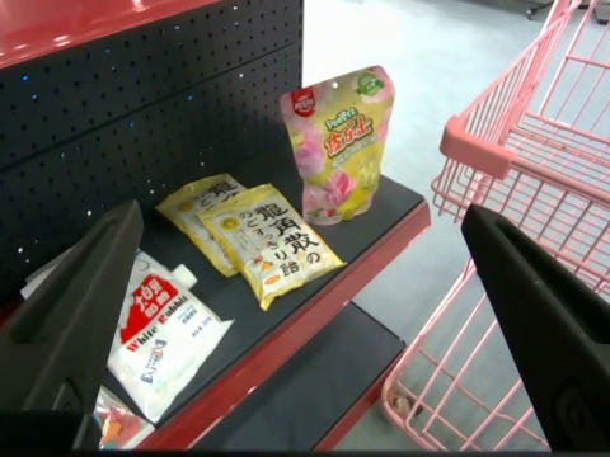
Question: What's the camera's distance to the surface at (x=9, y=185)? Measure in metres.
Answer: 0.491m.

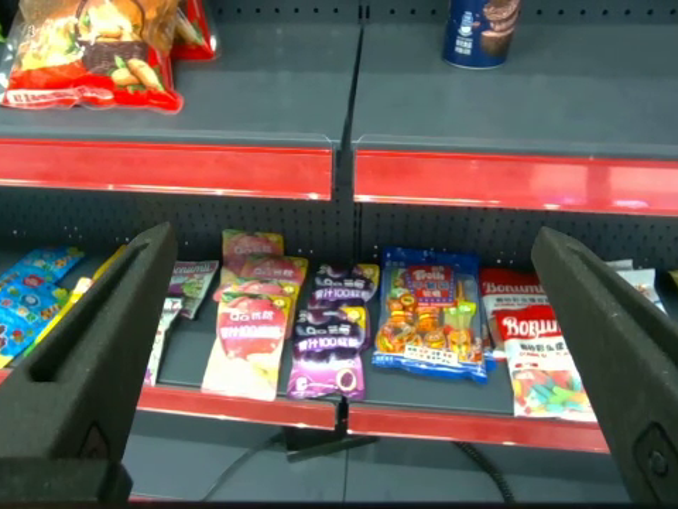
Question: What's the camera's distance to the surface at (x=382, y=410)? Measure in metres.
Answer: 0.637m.

